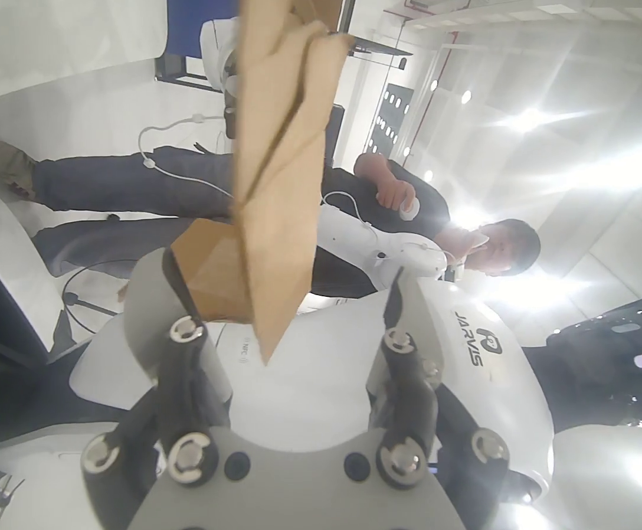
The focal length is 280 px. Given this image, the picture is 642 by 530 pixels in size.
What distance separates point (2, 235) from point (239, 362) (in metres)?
0.592

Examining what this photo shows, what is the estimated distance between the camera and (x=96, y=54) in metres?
0.332

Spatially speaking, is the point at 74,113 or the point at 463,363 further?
the point at 74,113

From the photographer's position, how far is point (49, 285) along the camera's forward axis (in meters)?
0.669

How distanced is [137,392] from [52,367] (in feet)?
1.320

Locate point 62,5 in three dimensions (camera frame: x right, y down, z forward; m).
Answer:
(-0.276, -0.281, 0.259)

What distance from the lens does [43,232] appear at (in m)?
0.784

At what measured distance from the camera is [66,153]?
3.386 ft

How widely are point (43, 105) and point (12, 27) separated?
101.3 cm

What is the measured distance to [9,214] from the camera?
0.530m

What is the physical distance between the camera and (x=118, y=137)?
1.354 m

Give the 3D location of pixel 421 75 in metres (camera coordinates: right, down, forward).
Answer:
(2.221, -4.211, 6.368)

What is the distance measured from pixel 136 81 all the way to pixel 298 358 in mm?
1783

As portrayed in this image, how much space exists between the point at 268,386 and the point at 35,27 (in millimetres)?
458

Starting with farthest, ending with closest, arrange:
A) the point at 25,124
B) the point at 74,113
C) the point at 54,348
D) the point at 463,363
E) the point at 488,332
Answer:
the point at 74,113 → the point at 25,124 → the point at 54,348 → the point at 488,332 → the point at 463,363

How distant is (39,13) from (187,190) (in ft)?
1.825

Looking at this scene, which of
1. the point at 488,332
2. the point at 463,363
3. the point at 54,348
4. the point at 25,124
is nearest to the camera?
the point at 463,363

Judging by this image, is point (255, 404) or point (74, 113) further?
point (74, 113)

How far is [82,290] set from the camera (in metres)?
1.213

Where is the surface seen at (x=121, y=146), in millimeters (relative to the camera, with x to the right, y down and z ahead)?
(-1034, -620, 1385)

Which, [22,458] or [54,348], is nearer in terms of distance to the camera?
[22,458]

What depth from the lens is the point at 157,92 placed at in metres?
1.656

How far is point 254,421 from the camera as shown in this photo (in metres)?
0.324
